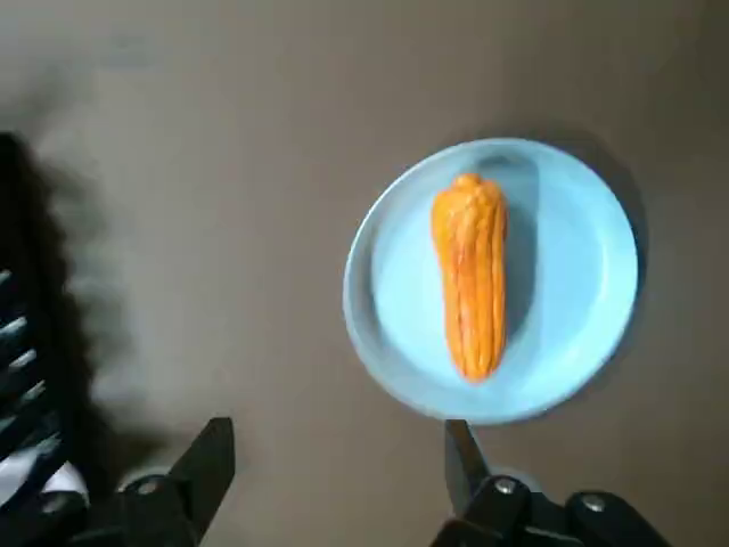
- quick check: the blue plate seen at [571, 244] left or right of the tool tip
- Right
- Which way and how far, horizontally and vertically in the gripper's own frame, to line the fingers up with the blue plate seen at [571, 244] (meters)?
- Right: 0.142 meters; up: 0.059 meters
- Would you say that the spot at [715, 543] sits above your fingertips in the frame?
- No
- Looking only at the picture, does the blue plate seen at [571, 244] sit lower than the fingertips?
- No
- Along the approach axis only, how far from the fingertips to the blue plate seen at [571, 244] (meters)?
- 0.140 meters
